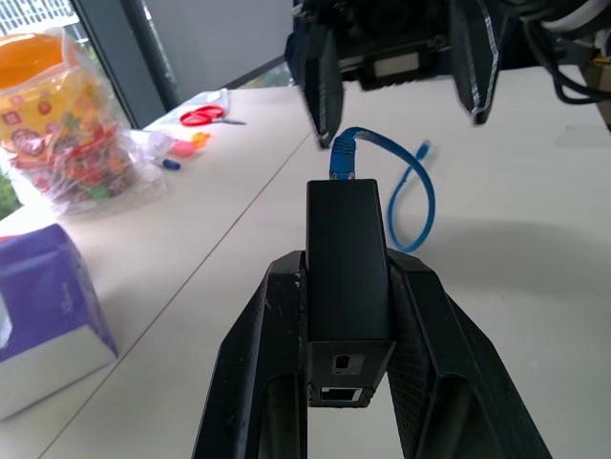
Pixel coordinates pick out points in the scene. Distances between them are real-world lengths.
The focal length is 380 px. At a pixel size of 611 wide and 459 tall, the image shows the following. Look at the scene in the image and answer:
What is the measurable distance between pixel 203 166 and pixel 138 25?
467mm

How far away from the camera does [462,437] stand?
0.195 feet

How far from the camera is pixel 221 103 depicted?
804mm

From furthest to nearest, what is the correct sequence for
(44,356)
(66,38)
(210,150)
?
1. (210,150)
2. (66,38)
3. (44,356)

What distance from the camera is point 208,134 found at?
2.193 feet

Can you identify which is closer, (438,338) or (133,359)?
(438,338)

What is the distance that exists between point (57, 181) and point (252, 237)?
0.800 feet

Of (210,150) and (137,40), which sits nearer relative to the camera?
(210,150)

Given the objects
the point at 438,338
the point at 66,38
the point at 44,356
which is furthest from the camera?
the point at 66,38

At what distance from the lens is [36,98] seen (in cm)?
38.8

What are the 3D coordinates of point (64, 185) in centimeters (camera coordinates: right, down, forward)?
(-28.1, -5.3, 43.6)

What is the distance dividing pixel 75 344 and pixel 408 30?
271 mm

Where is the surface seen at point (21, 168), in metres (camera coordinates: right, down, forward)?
(-0.312, -0.068, 0.409)

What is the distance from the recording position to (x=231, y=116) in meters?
0.73

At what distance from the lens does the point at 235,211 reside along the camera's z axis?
0.43 m

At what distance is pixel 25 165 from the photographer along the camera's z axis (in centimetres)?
40.8

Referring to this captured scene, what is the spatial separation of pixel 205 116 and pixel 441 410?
30.04 inches

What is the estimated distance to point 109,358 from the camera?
0.915ft

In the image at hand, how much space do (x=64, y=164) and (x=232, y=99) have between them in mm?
477

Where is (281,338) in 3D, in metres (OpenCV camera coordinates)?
(-0.004, 0.018, 0.063)

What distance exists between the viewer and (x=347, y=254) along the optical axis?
3.35 inches

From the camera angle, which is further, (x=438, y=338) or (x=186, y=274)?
(x=186, y=274)
